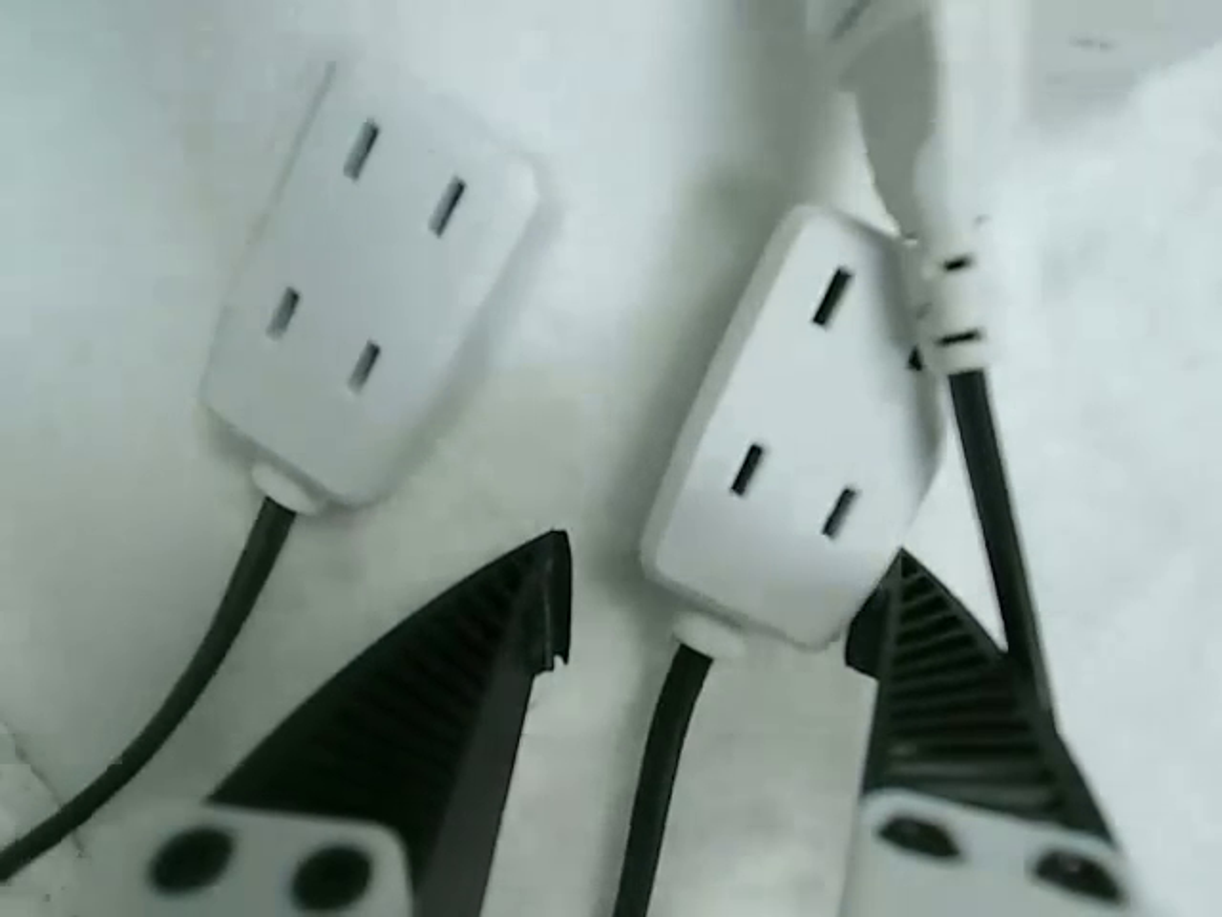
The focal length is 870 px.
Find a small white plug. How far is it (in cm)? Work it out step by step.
Pixel: (808, 453)
Edge pixels: (728, 619), (899, 258)
Size in pixels = sqrt((899 - 728)^2 + (619 - 258)^2) = 399 px
Actual size: about 4.9 cm
Depth = focal length * actual size / size in pixels = 870 * 4.9 / 399 = 10.7 cm
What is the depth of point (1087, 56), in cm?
10.5
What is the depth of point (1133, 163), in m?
0.115
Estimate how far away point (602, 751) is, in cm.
13.5
